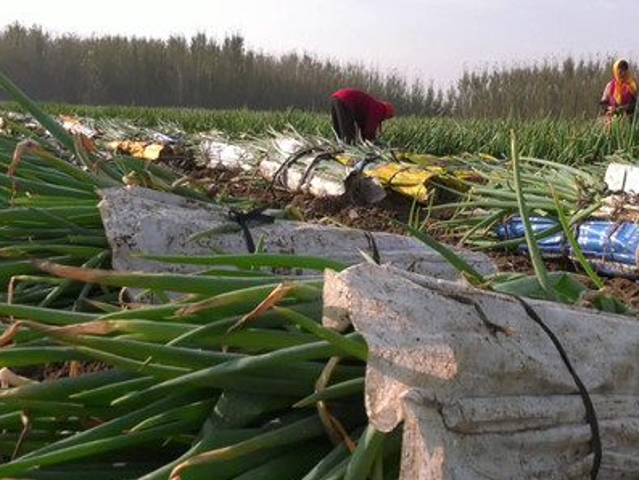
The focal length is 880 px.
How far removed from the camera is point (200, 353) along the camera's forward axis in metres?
1.22

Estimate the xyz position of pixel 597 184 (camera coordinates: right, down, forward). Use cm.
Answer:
(148, -29, 454)

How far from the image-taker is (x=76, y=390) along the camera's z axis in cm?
131

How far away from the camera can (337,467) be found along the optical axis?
1156 mm

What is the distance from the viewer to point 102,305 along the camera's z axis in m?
1.62

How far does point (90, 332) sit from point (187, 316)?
17cm

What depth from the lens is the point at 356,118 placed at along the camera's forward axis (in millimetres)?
9529

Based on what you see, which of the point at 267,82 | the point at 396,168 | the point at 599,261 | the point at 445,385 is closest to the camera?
the point at 445,385

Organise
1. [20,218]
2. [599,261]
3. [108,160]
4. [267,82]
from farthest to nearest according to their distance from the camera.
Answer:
[267,82] → [599,261] → [108,160] → [20,218]

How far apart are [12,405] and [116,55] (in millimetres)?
27074

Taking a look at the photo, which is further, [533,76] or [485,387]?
[533,76]

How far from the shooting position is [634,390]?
138 cm

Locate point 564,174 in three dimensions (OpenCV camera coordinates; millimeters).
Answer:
(1339, -356, 4707)

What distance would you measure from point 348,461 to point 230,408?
193mm

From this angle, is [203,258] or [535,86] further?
[535,86]

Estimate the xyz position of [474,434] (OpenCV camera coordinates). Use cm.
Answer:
(20, 26, 116)

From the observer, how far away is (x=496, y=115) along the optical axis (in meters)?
15.5

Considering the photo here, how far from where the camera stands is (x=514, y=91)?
1581 centimetres

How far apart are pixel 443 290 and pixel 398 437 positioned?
0.23 metres

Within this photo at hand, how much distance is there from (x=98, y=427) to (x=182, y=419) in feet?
0.37

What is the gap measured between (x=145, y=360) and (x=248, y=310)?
17 cm

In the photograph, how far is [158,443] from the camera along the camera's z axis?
1.34 m
